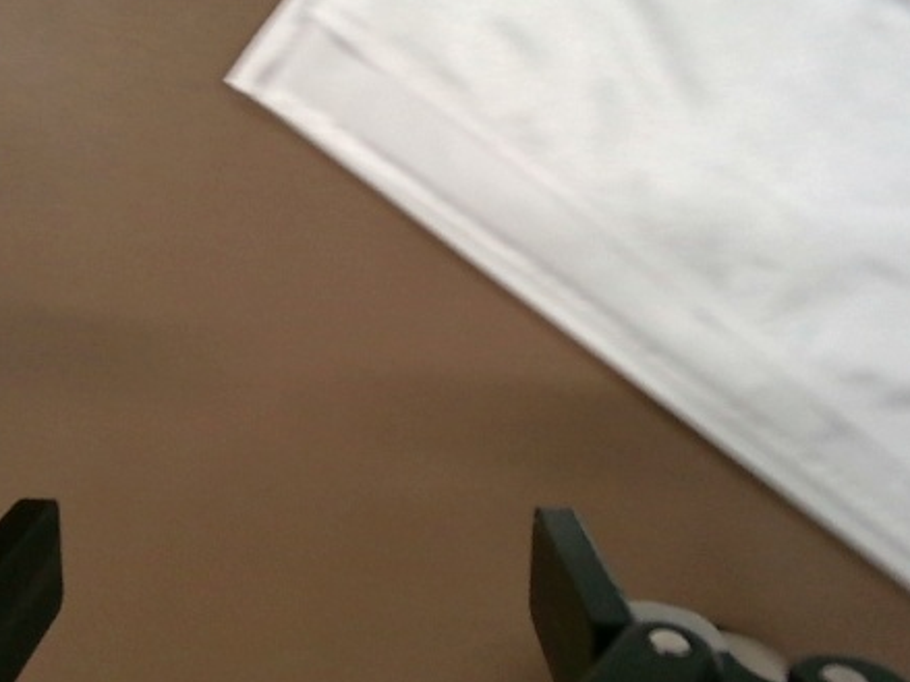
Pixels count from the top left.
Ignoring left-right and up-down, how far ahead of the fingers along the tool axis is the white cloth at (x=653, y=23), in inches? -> 6.9
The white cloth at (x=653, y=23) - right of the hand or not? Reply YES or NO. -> YES
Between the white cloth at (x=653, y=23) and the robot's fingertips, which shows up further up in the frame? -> the white cloth at (x=653, y=23)
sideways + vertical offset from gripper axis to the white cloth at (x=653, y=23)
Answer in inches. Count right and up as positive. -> (5.3, 5.3)
